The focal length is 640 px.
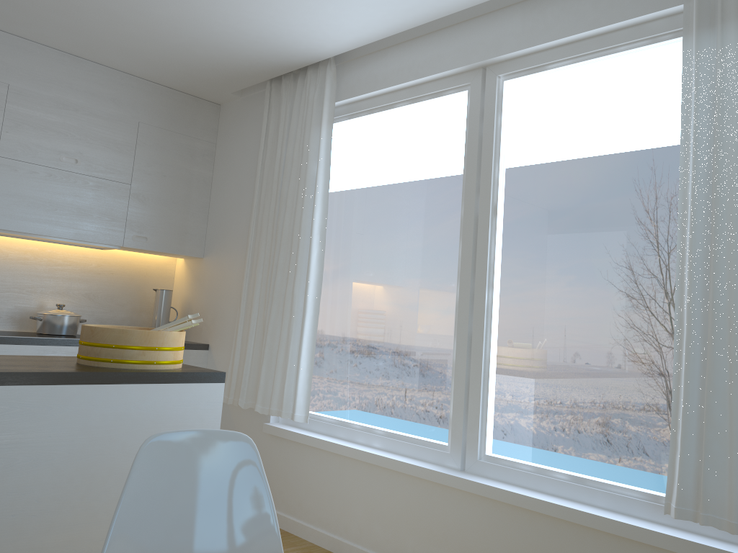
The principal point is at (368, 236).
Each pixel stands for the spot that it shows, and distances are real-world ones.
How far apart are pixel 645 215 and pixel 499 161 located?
0.74 m

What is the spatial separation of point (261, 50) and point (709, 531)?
10.4 feet

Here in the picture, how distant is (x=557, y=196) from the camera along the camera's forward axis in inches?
110

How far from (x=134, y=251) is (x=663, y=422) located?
3526mm

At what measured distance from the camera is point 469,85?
126 inches

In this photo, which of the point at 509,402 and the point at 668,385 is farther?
the point at 509,402

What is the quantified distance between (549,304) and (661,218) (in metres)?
0.58

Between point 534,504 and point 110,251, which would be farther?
point 110,251

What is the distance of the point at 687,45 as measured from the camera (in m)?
2.37

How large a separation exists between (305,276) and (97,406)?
1741mm

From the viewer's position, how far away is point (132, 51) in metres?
3.89

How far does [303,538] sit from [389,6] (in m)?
2.80

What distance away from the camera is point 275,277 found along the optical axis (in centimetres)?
380

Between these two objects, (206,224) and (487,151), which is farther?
(206,224)

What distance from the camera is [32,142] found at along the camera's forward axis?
3816 millimetres

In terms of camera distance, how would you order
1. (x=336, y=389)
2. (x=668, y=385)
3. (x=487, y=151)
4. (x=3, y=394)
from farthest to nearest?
(x=336, y=389) → (x=487, y=151) → (x=668, y=385) → (x=3, y=394)

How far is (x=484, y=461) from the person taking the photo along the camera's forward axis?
282 cm

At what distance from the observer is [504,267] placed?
2.92 m

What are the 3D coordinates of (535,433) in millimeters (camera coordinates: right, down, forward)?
(703, 830, 2688)

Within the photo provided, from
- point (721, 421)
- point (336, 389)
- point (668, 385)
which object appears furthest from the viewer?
point (336, 389)

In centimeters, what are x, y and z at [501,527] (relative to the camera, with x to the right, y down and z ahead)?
(55, 120, 263)

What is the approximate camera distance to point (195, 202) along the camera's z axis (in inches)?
180

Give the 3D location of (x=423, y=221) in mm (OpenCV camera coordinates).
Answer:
(282, -77, 3305)
